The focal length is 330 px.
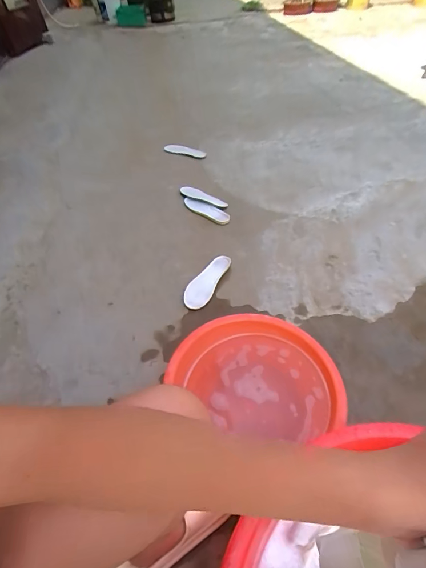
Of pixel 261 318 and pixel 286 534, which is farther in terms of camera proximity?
pixel 261 318

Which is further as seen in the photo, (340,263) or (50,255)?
(50,255)

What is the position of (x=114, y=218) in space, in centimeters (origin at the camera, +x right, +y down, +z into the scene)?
(-42.9, -28.7, 144.0)

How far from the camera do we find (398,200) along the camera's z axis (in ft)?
4.330

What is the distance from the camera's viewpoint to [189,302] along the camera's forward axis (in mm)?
952

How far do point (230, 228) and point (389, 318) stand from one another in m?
0.603

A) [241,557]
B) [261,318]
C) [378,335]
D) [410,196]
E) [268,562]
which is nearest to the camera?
[241,557]

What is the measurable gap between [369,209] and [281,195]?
341 mm

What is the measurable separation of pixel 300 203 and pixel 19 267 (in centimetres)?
109.2

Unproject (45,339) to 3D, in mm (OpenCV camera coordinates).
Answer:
(-463, 154, 916)

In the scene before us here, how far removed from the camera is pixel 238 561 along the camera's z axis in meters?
0.435

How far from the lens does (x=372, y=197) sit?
132.7cm

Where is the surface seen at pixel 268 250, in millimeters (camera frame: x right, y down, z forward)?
(191, -116, 1145)

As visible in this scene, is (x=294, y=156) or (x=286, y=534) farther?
(x=294, y=156)

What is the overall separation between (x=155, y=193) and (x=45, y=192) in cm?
54.3

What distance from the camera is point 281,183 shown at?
1328 millimetres

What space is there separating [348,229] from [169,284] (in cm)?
67.6

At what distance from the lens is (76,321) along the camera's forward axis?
949 millimetres

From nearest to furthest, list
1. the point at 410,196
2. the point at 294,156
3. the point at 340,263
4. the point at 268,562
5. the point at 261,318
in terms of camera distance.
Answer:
the point at 268,562
the point at 261,318
the point at 340,263
the point at 410,196
the point at 294,156

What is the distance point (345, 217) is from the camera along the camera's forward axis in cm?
124.2

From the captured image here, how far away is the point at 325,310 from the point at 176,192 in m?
0.787

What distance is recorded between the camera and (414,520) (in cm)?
16.2

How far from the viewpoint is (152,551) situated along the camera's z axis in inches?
21.21
